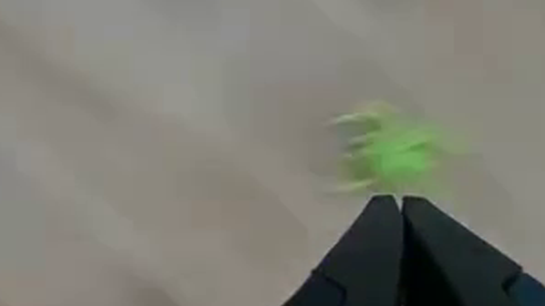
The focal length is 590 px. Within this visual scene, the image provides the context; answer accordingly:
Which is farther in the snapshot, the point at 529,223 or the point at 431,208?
the point at 529,223

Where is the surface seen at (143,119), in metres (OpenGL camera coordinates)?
(-0.035, 0.010, -0.168)

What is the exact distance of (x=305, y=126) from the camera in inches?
6.24

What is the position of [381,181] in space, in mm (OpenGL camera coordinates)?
(30, -8, -157)

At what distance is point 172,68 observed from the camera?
16.3 centimetres

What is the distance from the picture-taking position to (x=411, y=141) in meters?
0.153

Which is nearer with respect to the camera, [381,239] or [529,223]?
[381,239]

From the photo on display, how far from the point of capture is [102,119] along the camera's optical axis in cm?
17.1

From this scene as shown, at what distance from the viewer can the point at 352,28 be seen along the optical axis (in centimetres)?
15.0

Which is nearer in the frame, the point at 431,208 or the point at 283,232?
the point at 431,208

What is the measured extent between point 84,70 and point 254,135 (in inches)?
1.99

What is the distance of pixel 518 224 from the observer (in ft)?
0.495

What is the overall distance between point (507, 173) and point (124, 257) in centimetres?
11.1

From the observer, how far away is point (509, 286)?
68 mm

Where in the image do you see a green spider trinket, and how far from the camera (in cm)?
(389,150), 15.4 cm

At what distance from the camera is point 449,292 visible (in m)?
0.070

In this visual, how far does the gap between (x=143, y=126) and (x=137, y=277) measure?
45mm
